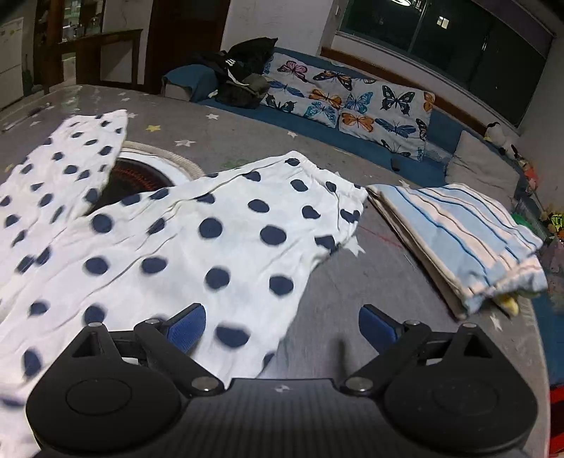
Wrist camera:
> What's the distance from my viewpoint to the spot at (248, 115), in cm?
125.6
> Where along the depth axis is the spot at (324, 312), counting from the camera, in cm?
18.7
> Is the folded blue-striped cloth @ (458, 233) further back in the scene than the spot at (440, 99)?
No.
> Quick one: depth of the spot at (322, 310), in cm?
18.9
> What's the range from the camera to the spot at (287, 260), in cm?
20.4
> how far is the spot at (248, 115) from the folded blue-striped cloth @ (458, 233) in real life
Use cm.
127.0
